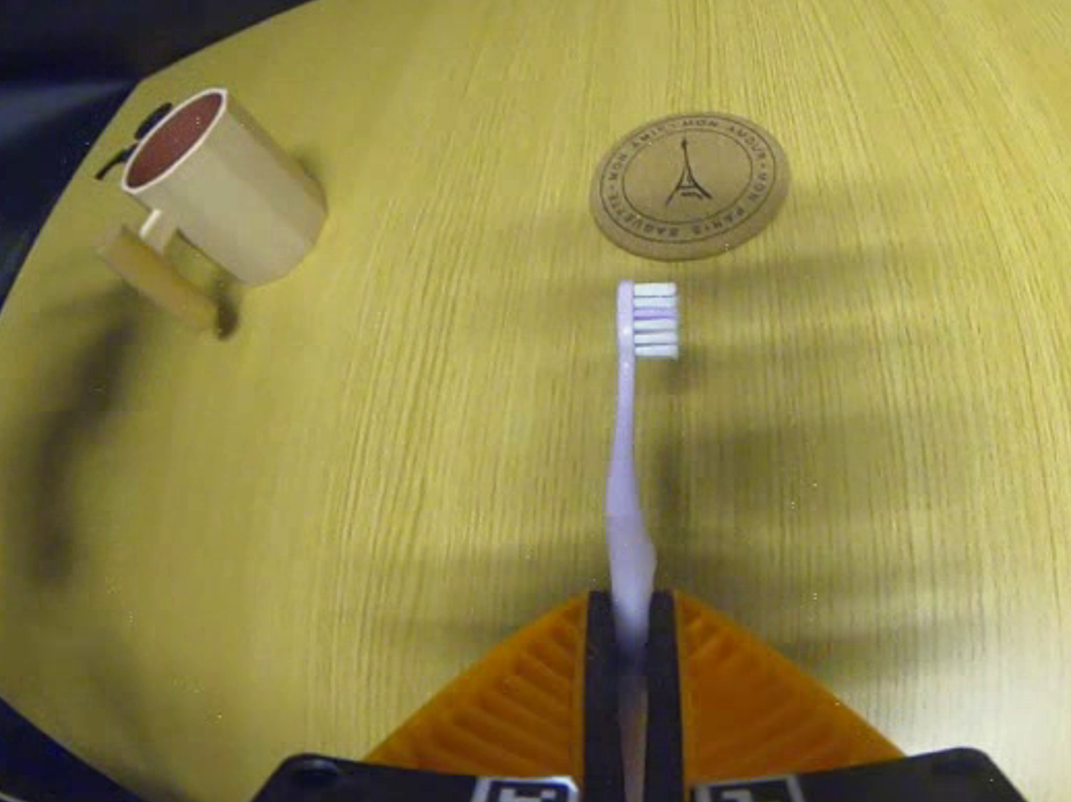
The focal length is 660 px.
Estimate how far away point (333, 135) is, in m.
0.41
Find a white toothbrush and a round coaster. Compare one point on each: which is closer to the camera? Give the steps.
White toothbrush: pixel (633, 329), depth ≈ 17.9 cm
Round coaster: pixel (689, 184), depth ≈ 29.8 cm
Compare the depths: 17.9 < 29.8
Closer to the camera: white toothbrush
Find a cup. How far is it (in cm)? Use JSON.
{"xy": [230, 195], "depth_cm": 29.3}
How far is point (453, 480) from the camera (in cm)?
25.1
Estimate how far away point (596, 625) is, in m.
0.13
